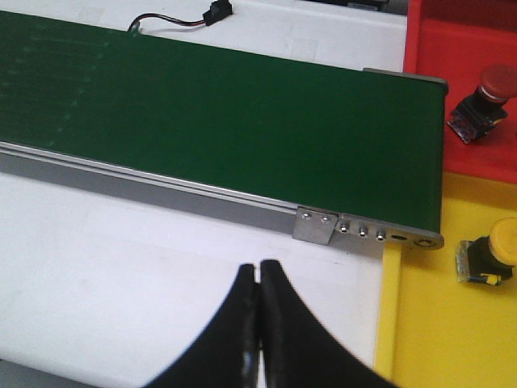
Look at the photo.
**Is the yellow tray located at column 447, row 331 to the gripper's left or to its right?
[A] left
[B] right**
[B]

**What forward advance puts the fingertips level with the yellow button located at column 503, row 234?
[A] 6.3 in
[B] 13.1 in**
[A]

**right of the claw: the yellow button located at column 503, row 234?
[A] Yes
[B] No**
[A]

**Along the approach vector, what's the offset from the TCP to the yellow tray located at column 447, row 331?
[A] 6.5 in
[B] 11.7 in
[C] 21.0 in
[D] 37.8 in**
[A]

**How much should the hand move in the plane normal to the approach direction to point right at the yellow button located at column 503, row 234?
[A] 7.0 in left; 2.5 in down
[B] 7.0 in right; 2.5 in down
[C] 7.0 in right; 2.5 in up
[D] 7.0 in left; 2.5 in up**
[B]

